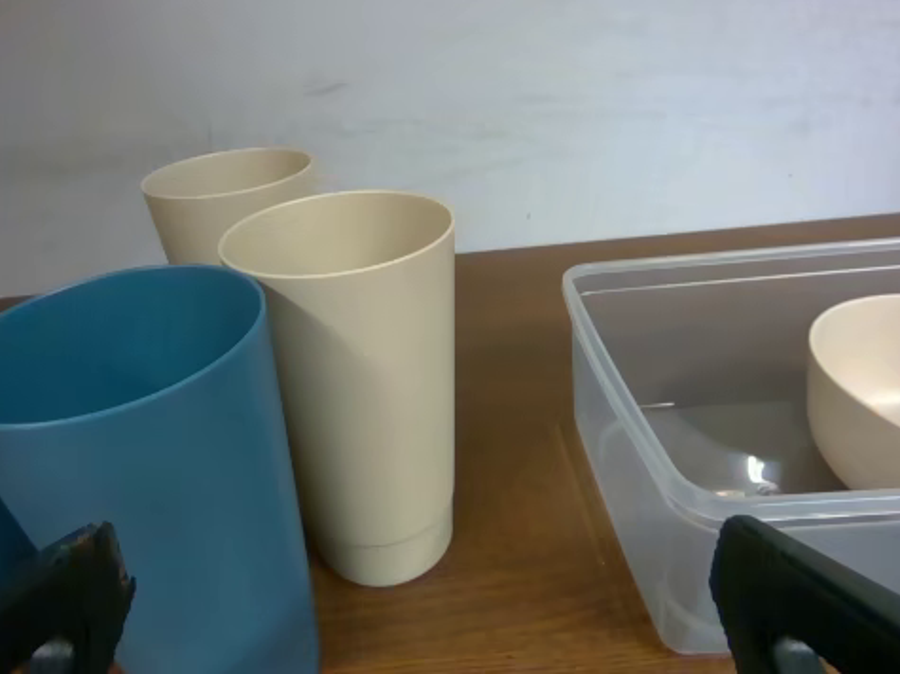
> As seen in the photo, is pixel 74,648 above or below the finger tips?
Below
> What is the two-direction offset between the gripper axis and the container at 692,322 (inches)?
6.2 inches right; 3.2 inches down
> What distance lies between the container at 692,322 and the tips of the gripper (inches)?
Around 12.3 inches
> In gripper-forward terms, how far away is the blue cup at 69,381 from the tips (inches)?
Around 5.1 inches
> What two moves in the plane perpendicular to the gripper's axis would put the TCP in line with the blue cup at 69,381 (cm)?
13.5 centimeters left; 4.5 centimeters down
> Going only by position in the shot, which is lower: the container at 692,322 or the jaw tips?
The jaw tips
